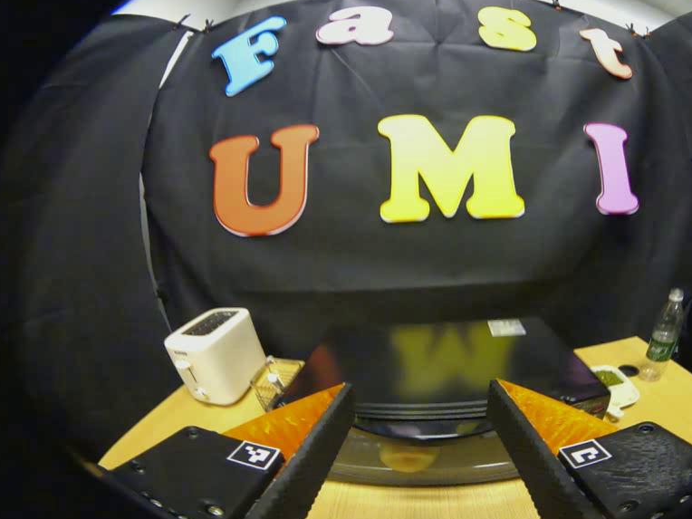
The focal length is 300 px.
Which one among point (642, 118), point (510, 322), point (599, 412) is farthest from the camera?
point (642, 118)

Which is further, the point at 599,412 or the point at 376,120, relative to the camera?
the point at 376,120

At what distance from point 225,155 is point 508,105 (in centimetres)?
70.5

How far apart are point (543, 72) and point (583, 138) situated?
24.2cm

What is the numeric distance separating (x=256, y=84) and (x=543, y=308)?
3.198 ft

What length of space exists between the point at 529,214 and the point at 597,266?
237 millimetres

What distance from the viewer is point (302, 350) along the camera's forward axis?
65.5 cm

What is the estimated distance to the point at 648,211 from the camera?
41.9 cm

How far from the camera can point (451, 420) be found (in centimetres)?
18.1

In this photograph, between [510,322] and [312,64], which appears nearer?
[510,322]

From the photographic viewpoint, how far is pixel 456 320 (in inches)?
22.27

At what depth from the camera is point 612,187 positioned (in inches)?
17.64

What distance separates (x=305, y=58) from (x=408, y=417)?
0.870 meters

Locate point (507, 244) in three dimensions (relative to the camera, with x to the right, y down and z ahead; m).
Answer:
(0.332, -0.038, 0.530)

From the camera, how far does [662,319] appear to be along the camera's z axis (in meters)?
0.242

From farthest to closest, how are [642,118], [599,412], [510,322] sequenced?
[642,118], [510,322], [599,412]

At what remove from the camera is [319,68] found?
0.595 meters

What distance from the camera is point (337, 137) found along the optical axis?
598 millimetres

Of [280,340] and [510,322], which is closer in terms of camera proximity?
[510,322]

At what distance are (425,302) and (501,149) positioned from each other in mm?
417

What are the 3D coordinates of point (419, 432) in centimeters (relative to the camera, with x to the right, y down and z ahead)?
(4.6, 14.9, 17.7)

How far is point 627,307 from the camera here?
475 millimetres

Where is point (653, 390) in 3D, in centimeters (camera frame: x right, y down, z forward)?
(49.3, 26.7, 22.1)
